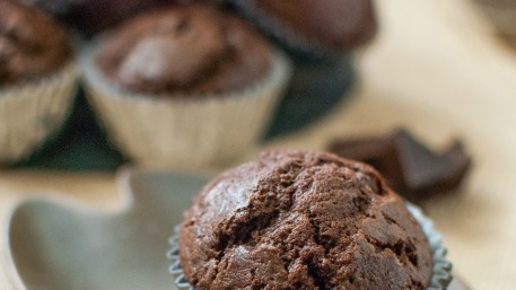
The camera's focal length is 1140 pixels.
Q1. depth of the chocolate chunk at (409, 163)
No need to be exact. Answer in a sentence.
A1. It's 38 cm away.

